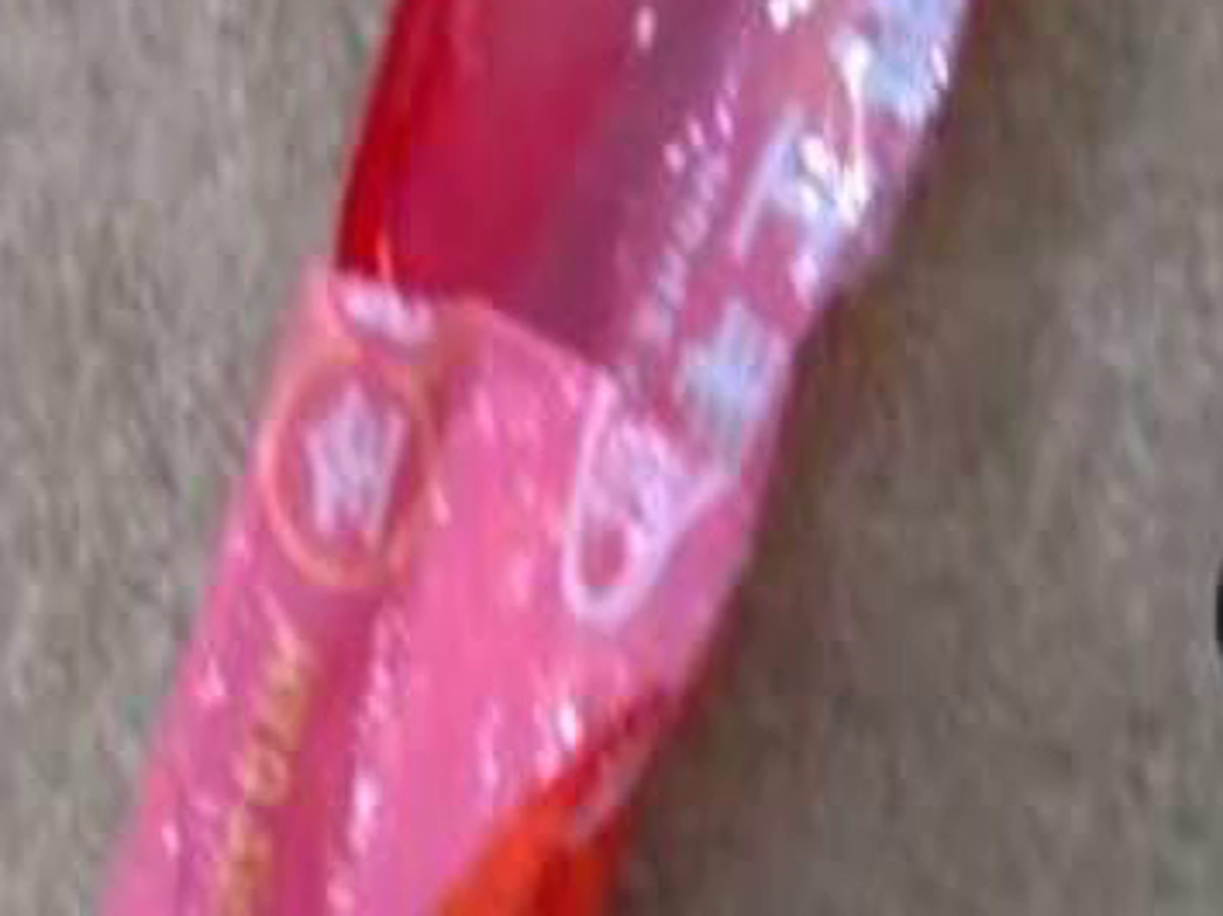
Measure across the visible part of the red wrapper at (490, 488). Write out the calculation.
Real span ≈ 4.6 cm
Endpoints: (264, 414), (742, 571)
Apparent span = √((742 - 264)² + (571 - 414)²) = 503 px
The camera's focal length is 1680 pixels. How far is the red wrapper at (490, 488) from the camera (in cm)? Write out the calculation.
Distance from the camera = focal length · real span / apparent span = 1680 · 4.6 / 503 = 15.4 cm
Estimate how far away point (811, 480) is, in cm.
16.4
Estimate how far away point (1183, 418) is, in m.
0.149
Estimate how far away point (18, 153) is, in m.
0.202
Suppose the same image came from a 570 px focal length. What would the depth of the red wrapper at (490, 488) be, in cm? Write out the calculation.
Distance from the camera = focal length · real span / apparent span = 570 · 4.6 / 503 = 5.2 cm
